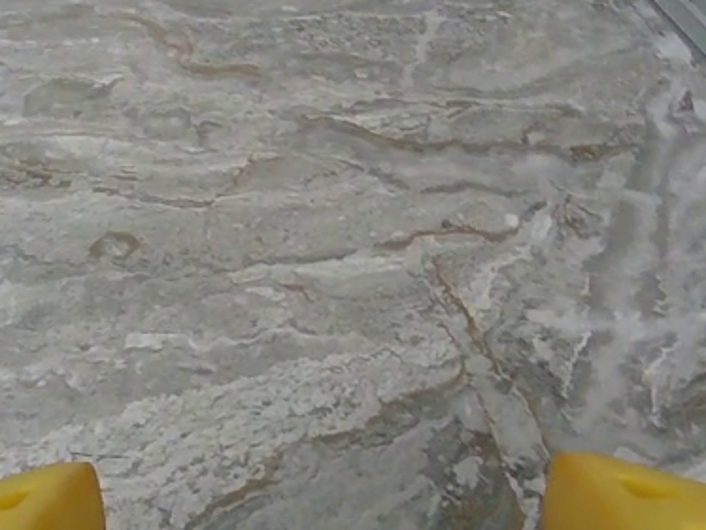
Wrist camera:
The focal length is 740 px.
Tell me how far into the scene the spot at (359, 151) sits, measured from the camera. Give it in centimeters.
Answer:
25.4 centimeters.
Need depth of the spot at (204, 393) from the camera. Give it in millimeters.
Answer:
193 millimeters.
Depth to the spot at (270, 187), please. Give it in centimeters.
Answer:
24.0 centimeters.
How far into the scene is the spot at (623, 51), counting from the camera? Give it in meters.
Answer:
0.298 meters.
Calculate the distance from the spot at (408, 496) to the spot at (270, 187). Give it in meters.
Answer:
0.108 meters.
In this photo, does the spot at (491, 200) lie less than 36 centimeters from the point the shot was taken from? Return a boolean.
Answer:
True
